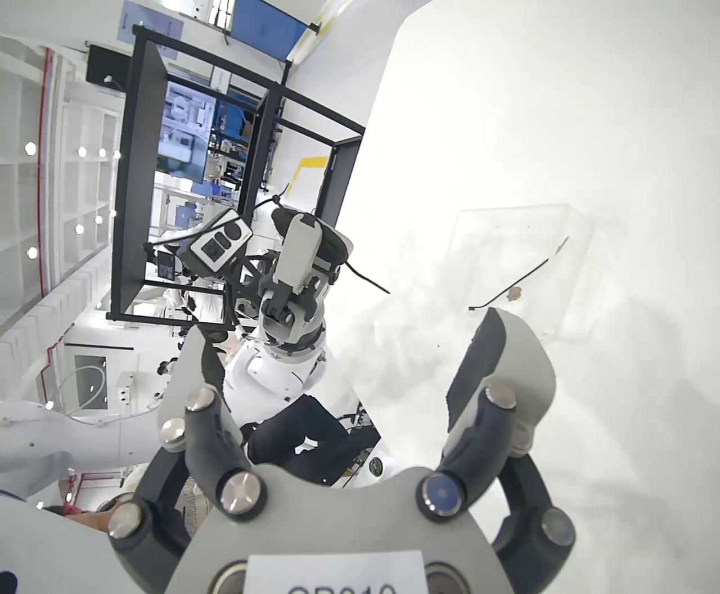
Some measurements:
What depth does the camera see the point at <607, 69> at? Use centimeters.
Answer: 18.1 cm
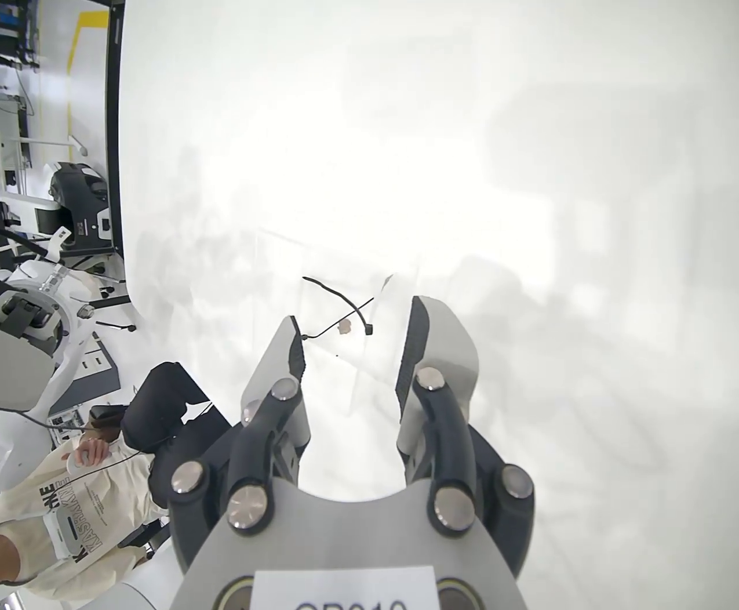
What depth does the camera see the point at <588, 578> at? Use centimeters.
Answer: 15.2 cm
